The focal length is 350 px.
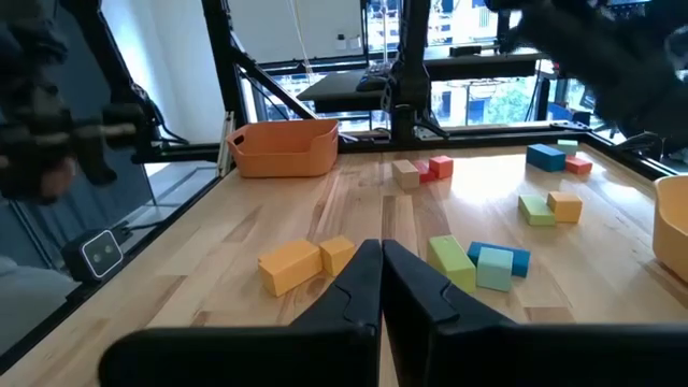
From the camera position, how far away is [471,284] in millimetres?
331

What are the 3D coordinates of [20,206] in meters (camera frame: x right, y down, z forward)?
(-1.706, 0.064, 1.793)

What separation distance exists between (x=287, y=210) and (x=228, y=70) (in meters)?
0.35

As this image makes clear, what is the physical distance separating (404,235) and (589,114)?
8.377 feet

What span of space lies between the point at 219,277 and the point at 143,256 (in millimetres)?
128

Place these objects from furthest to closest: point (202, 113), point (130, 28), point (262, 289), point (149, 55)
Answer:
point (202, 113) > point (149, 55) > point (130, 28) > point (262, 289)

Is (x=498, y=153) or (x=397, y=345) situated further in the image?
(x=498, y=153)

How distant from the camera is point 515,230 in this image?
430 millimetres

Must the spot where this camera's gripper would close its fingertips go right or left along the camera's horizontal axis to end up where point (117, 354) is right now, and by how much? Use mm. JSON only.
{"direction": "left", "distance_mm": 35}

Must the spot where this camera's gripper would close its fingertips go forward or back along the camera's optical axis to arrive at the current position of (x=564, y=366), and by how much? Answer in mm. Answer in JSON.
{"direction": "back", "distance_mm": 73}

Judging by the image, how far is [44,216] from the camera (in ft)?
6.25

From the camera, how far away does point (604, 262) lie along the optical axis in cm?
36.1

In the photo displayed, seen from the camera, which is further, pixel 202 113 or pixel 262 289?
pixel 202 113

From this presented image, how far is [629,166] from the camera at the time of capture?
0.57 metres

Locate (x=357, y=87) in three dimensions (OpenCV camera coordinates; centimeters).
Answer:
(2.2, -34.7, 113.5)

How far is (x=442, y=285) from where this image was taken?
74mm

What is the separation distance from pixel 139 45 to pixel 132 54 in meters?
0.12

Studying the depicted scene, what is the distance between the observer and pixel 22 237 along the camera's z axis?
5.901 feet

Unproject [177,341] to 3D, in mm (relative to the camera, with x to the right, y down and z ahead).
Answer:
(-18, 15, 35)

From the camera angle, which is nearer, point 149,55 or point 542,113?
point 542,113

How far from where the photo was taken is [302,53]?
3.11 m

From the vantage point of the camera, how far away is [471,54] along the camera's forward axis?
3.441 ft

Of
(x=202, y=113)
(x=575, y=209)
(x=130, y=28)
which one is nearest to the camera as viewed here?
(x=575, y=209)

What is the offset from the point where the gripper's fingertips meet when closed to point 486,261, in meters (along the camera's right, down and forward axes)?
(0.119, 0.045, 0.222)

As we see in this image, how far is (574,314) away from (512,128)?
0.56 metres

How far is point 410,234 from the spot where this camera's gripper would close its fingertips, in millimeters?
340

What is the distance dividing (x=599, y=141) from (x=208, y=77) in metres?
3.29
